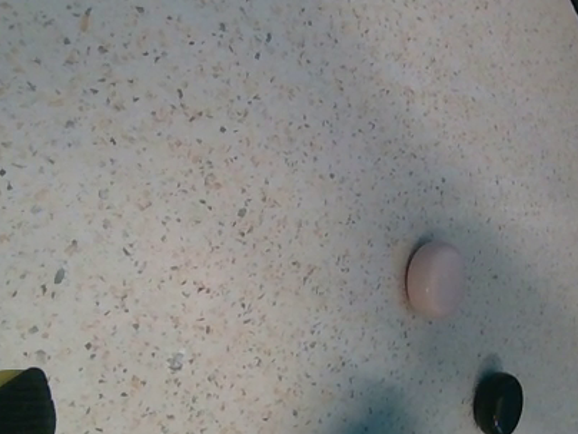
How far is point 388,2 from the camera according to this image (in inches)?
12.73

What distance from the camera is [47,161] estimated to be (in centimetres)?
19.9

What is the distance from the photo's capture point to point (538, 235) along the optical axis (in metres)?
0.485

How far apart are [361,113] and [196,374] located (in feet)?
0.537

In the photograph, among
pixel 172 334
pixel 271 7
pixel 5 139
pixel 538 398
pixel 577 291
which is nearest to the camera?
pixel 5 139

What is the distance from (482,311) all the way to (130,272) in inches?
11.55

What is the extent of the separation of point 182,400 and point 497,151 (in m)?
0.304

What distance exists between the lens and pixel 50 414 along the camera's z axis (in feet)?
0.331

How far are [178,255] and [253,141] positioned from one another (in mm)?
64

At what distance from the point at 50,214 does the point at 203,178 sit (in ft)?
0.217

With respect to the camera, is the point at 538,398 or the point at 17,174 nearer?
the point at 17,174

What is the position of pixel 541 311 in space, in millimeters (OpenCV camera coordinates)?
(229, 85, 498)

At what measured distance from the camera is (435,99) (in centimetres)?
36.2

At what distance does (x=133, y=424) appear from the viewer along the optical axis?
22.9 centimetres

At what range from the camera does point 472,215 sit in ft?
1.326

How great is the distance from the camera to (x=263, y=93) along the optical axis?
263 millimetres

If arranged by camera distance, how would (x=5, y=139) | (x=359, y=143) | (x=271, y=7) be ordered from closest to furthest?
(x=5, y=139) < (x=271, y=7) < (x=359, y=143)

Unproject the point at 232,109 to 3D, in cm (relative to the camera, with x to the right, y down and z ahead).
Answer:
(-2.5, -4.9, 25.2)

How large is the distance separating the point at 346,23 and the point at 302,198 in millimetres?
100

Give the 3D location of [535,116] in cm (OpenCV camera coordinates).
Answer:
(21.3, -8.6, 46.8)

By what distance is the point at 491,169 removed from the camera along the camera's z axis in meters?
0.419

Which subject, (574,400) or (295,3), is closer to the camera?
(295,3)

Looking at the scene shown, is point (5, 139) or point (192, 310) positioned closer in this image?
point (5, 139)
